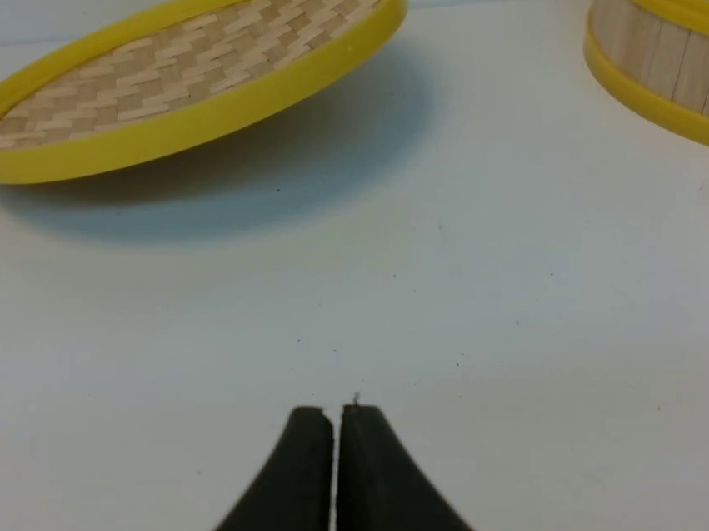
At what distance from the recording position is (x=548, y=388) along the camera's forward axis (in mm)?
289

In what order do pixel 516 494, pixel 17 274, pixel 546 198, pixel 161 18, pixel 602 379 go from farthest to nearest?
pixel 161 18 → pixel 546 198 → pixel 17 274 → pixel 602 379 → pixel 516 494

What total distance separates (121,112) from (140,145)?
0.14 metres

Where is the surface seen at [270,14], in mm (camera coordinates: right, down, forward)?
(-54, -161, 483)

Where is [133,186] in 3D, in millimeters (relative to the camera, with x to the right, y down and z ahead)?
(-119, -43, 401)

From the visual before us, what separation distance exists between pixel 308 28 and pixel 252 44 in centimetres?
4.3

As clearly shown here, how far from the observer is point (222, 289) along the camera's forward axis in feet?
1.11

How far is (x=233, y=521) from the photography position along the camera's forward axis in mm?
81

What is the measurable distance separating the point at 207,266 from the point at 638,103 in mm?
260

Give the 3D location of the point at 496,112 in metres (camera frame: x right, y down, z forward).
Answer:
(0.082, -0.089, 0.445)

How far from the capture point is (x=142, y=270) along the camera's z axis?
0.35m

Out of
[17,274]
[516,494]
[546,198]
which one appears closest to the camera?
[516,494]

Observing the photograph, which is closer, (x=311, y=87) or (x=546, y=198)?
(x=311, y=87)

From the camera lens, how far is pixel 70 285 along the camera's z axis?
34.2cm

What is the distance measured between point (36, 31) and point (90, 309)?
0.985 feet

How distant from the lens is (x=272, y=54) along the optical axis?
1.442ft

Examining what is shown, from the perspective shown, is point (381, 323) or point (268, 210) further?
point (268, 210)

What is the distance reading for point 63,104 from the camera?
449 mm

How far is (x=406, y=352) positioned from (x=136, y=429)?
4.32 inches

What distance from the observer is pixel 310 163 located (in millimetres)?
412

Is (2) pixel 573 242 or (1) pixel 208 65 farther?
(1) pixel 208 65

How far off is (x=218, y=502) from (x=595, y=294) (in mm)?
179

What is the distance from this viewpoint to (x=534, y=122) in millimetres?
435
